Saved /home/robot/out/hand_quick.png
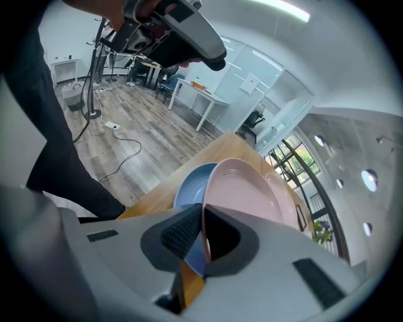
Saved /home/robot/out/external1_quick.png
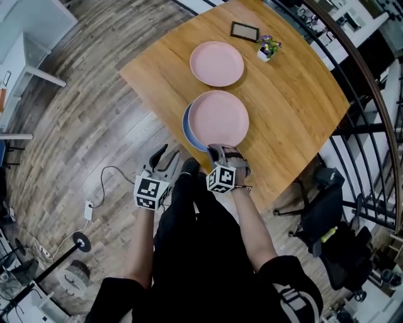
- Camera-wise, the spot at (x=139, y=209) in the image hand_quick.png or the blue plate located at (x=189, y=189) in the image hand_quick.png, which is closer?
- Closer: the spot at (x=139, y=209) in the image hand_quick.png
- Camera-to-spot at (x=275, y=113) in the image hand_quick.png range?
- Its depth is about 3.6 metres.
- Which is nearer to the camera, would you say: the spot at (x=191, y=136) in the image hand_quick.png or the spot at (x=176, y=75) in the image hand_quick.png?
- The spot at (x=191, y=136) in the image hand_quick.png is closer.
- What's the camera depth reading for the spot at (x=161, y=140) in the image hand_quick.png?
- The camera is 1.3 metres from the spot at (x=161, y=140) in the image hand_quick.png.
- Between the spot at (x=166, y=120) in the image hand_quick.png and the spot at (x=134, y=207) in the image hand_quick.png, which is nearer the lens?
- The spot at (x=134, y=207) in the image hand_quick.png is in front.
